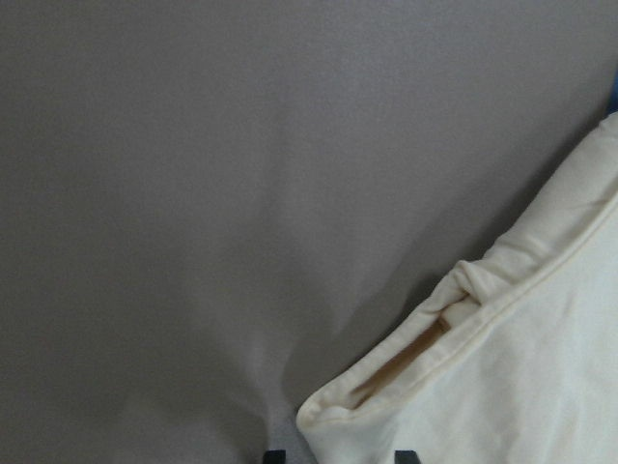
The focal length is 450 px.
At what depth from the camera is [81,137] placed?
13.0 centimetres

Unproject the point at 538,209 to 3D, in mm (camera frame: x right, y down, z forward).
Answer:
(92, -10, 180)

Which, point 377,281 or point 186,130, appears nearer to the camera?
point 186,130

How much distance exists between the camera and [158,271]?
0.140m

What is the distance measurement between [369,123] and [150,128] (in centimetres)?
7.6

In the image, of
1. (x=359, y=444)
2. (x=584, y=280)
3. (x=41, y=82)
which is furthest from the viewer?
(x=584, y=280)

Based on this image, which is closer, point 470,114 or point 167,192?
point 167,192

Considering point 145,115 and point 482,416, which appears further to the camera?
point 482,416

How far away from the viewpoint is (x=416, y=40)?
0.554 feet

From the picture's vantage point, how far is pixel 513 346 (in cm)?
16.3

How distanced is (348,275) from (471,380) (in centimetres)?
5.9

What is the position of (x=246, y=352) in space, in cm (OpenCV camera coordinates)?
(-2.1, 4.0, 15.1)

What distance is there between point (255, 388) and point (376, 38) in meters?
0.131

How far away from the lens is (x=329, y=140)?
0.158 meters

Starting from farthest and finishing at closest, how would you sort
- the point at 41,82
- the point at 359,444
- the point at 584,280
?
the point at 584,280 → the point at 359,444 → the point at 41,82

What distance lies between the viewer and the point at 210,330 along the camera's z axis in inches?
5.77

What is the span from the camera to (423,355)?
0.500ft

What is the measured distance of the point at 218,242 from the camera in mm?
146

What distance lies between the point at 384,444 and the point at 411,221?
0.262 ft

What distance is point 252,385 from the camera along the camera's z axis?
0.153m

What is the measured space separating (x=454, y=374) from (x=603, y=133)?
0.121 m

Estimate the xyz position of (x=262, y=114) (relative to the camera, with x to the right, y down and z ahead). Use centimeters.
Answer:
(-1.6, -4.0, 14.9)

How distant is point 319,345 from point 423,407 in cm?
4.2
